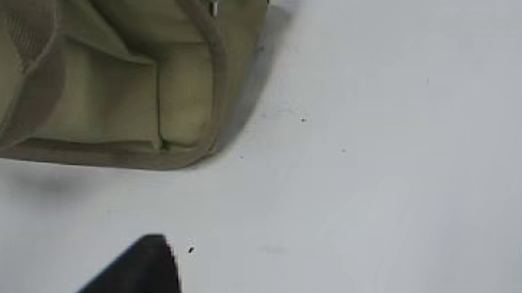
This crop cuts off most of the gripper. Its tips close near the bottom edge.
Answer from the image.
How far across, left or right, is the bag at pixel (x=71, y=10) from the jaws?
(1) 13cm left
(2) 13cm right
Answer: 1
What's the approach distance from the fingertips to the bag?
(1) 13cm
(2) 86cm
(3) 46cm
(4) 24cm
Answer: 4
